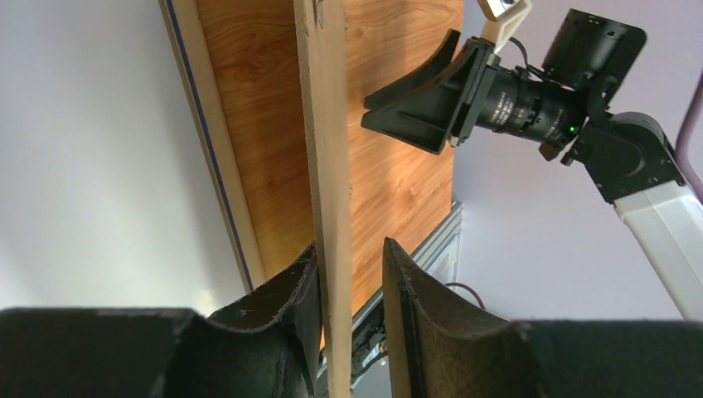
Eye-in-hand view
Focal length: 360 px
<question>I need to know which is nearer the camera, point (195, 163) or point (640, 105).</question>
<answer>Checking point (195, 163) against point (640, 105), the one with less depth is point (195, 163).</answer>
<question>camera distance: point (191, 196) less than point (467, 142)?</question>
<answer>yes</answer>
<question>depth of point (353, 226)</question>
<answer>Point (353, 226) appears at a camera distance of 46.0 centimetres.</answer>
